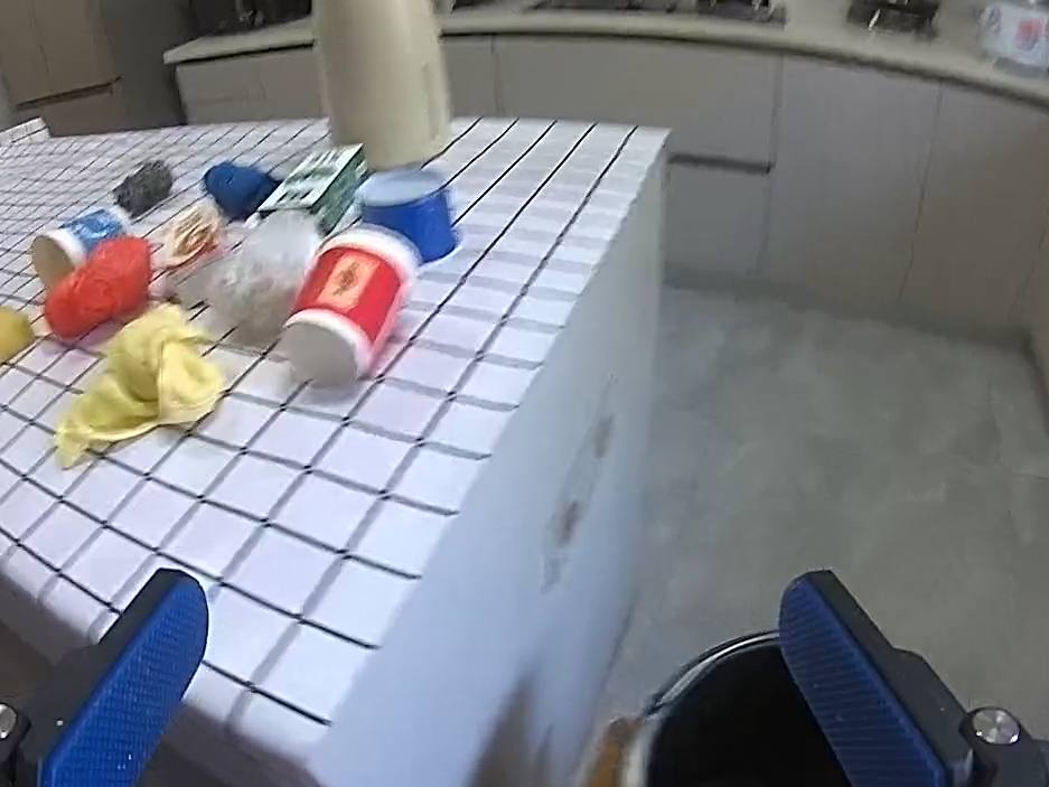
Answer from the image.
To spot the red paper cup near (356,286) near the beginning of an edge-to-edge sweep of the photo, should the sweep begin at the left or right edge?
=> left
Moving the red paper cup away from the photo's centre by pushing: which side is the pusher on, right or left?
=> right
